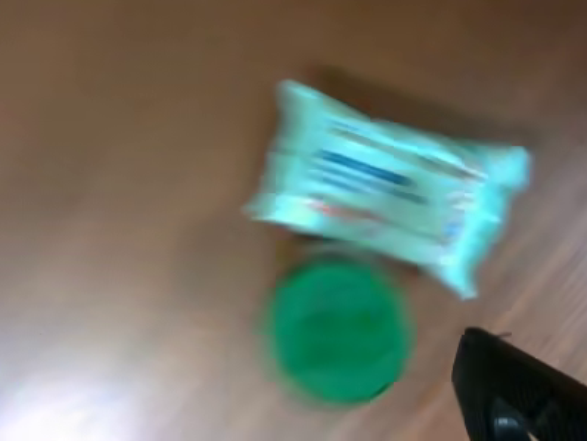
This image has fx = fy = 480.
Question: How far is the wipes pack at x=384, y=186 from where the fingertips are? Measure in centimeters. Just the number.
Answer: 21.7

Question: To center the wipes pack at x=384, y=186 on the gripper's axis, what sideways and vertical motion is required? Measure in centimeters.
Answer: right: 9.5; down: 5.5

